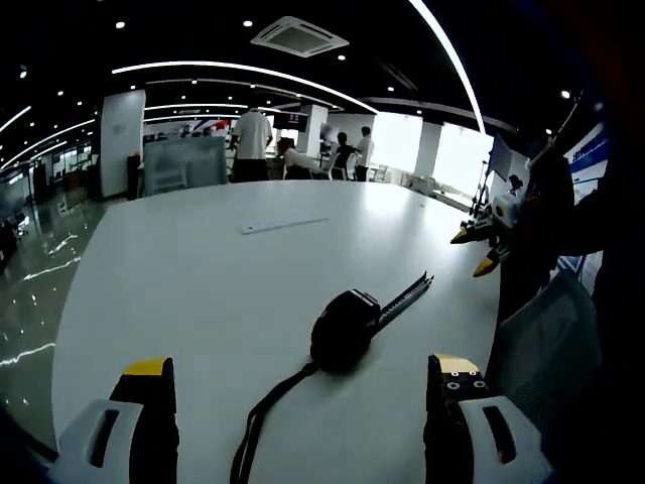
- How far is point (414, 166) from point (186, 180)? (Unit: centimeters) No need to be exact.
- roughly 596 cm
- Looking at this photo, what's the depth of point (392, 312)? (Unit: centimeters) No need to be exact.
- roughly 33 cm
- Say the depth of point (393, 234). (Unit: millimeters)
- roughly 662 mm
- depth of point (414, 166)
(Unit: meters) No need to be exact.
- roughly 5.22 m
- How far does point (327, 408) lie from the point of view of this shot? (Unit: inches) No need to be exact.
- roughly 7 in
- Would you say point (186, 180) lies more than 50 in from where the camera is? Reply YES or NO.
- NO
